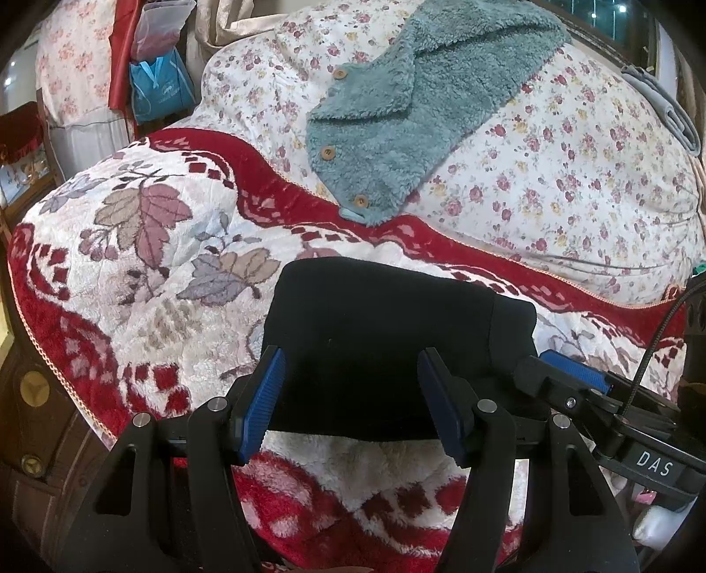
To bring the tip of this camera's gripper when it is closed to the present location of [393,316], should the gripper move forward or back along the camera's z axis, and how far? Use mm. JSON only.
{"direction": "forward", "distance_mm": 63}

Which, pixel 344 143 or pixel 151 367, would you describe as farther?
pixel 344 143

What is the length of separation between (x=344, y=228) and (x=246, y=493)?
0.381 meters

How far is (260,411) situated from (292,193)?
0.464 meters

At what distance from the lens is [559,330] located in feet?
0.956

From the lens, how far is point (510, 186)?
0.405 m

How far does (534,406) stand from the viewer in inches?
5.98

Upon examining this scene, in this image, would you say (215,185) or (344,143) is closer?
(215,185)

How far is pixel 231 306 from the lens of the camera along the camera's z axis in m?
0.268

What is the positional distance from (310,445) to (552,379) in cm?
16.1

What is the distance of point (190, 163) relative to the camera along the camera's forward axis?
36.5cm

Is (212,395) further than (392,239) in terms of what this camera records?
No

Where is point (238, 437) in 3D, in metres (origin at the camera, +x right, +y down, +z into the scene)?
(-0.032, 0.043, 0.065)

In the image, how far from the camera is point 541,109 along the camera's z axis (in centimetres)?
34.5

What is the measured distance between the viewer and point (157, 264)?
293 millimetres

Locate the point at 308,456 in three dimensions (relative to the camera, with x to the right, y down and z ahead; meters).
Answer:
(-0.030, 0.120, 0.165)

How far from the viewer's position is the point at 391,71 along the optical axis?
378 millimetres

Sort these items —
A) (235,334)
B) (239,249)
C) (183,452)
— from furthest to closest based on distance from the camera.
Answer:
1. (239,249)
2. (235,334)
3. (183,452)

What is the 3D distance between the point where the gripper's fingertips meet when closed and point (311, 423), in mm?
50

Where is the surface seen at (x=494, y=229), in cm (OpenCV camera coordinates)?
(26.3, -10.6, 43.3)

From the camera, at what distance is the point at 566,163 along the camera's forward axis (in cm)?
37.0

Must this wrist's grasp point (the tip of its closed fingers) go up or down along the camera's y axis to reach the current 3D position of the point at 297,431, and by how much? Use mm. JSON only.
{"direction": "down", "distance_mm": 49}

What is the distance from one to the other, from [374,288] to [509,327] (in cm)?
12.4

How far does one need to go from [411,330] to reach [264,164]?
447 mm

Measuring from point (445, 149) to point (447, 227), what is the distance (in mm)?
141

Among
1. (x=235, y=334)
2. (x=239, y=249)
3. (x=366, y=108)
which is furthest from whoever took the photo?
(x=366, y=108)

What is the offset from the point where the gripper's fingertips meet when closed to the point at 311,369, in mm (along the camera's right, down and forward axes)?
(-23, 16, 31)
